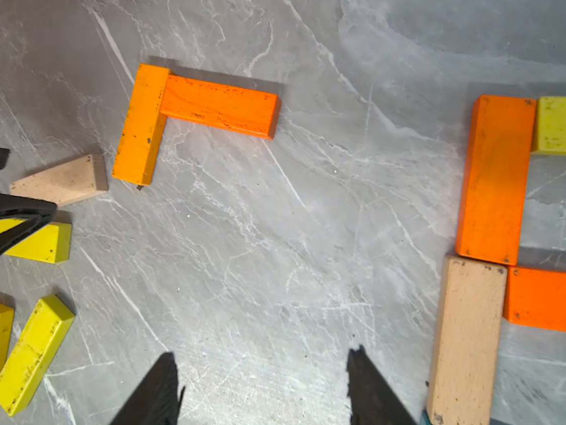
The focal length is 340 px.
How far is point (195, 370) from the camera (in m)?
0.252
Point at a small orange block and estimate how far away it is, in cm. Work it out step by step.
Position in the image: (235, 108)
Opposite edges: (216, 126), (225, 85)
Size in the image = sqrt((225 - 216)^2 + (126 - 85)^2) = 42 px
True size: about 3.0 cm
Depth = focal length * true size / size in the image = 340 * 3.0 / 42 = 24.3 cm
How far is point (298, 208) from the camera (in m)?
0.241
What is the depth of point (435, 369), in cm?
19.6
